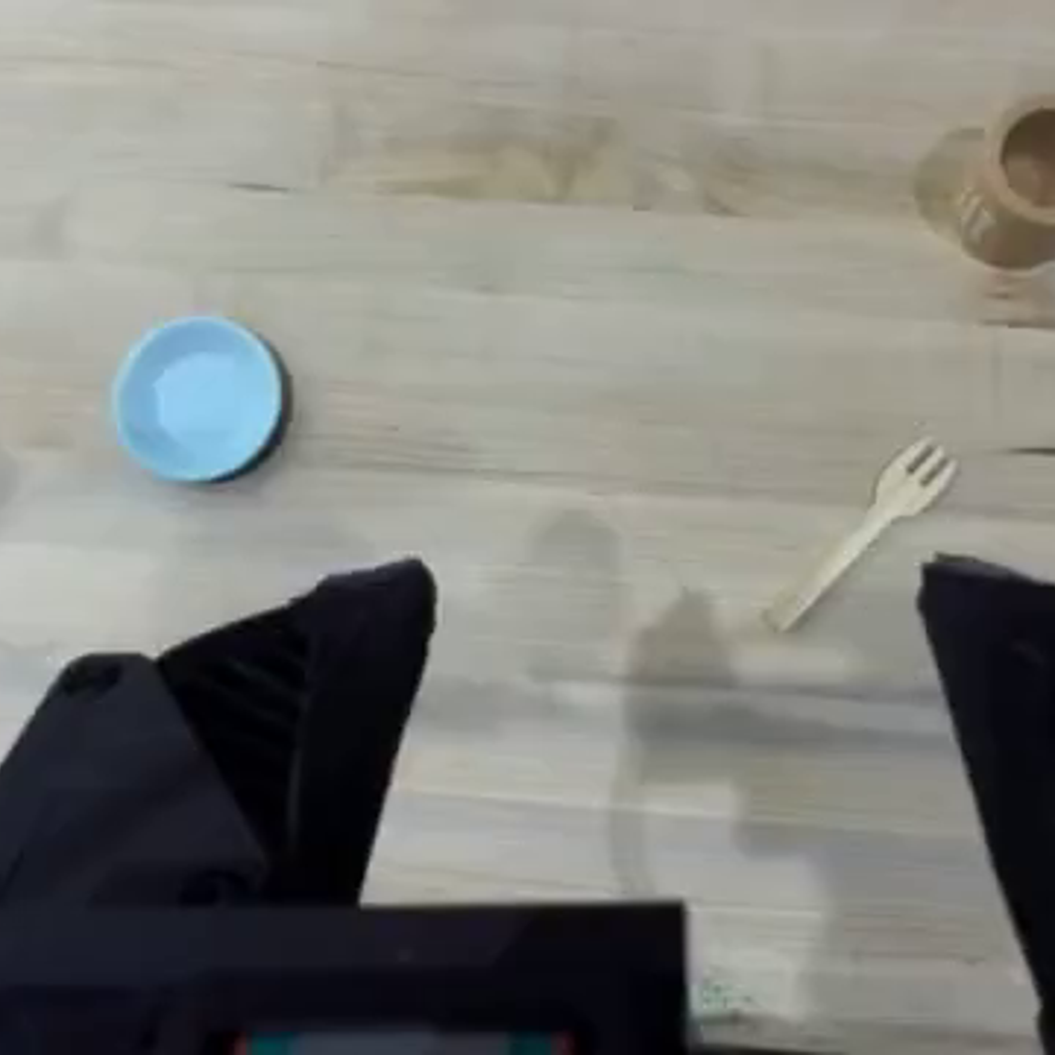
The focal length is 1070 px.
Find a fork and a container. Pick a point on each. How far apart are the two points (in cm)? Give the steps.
Fork: at (860, 540), depth ≈ 49.3 cm
Container: at (1027, 180), depth ≈ 48.8 cm
Gap in the image plane ≈ 18.1 cm
Depth gap = 49.3 - 48.8 = 0.5 cm
Distance = √(gap in the image plane² + depth gap²) = √(18.1² + 0.5²) = 18.1 cm
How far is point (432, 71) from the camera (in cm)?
52.8
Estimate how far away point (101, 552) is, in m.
0.506
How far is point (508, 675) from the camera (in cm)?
49.5
